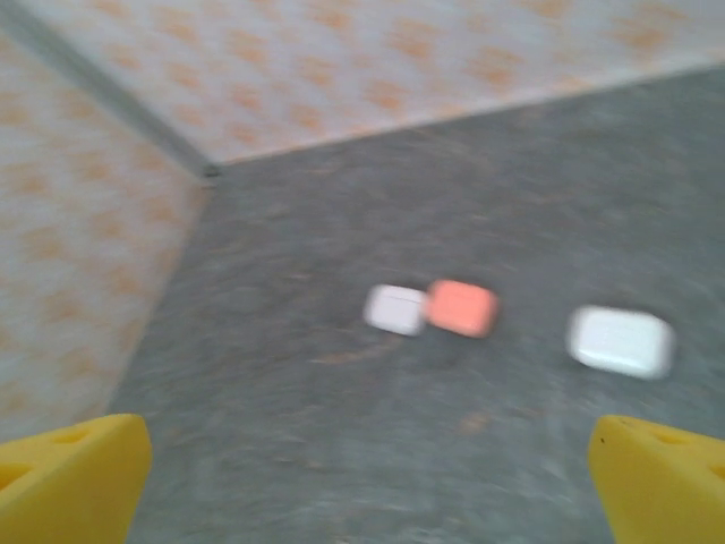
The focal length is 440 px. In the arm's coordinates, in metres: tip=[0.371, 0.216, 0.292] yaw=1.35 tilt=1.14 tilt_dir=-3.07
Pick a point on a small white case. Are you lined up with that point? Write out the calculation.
Small white case: at (628, 342)
Going straight down, the gripper lands at: (590, 524)
Gap right in the image ≈ 0.056 m
Gap up in the image ≈ 0.106 m
Image right, in the arm's axes = (cos(yaw), sin(yaw)) = (cos(1.35), sin(1.35)) = (0.219, 0.976)
Image up, in the arm's axes = (-sin(yaw), cos(yaw)) = (-0.976, 0.219)
Move = gap right × image right + gap up × image up = 0.056 × (0.219, 0.976) + 0.106 × (-0.976, 0.219) = (-0.091, 0.078) m
Target = tip + move = (0.371, 0.216) + (-0.091, 0.078) = (0.280, 0.294) m
Length of the move = √((-0.091)² + 0.078²) = 0.120 m
Lined up (within 0.02 m)? 0.120 ≥ 0.02, so no
